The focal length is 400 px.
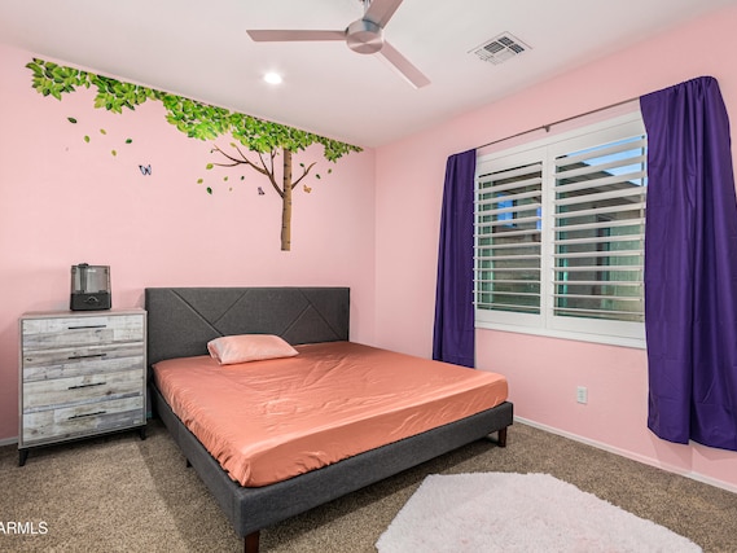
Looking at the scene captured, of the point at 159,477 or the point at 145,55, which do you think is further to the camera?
the point at 145,55

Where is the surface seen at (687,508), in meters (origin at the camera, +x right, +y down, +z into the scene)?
(1.68, 1.22, 2.08)

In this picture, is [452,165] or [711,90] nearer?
[711,90]

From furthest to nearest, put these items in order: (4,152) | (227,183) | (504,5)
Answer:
(227,183) > (4,152) > (504,5)

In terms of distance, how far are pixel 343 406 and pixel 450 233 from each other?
213cm

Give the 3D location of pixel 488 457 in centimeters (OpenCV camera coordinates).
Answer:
(81, 122, 265)

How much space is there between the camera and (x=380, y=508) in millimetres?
2055

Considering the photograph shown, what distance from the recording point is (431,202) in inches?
163

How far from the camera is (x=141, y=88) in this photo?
3.27 m

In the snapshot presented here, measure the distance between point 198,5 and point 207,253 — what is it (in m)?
1.98

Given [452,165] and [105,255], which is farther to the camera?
[452,165]

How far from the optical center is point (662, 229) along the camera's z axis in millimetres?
2452

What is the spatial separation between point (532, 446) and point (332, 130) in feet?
11.5

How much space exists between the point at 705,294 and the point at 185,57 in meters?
3.71

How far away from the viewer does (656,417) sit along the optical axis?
248 cm

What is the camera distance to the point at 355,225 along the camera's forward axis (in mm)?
4704

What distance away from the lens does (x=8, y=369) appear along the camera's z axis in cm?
280

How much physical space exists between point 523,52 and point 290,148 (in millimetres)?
2357

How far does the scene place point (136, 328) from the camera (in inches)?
112

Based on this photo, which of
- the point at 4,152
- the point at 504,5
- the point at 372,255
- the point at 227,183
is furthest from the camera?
the point at 372,255

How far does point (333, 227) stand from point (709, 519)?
3.74 meters

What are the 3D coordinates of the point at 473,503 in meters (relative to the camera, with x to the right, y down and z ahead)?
(0.56, 1.20, 2.10)

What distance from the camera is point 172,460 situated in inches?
101
